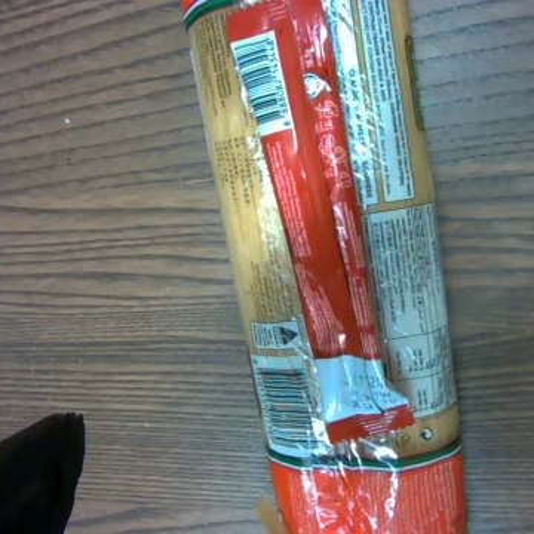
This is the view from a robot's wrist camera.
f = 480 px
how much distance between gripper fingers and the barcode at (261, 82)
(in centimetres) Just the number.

11.9

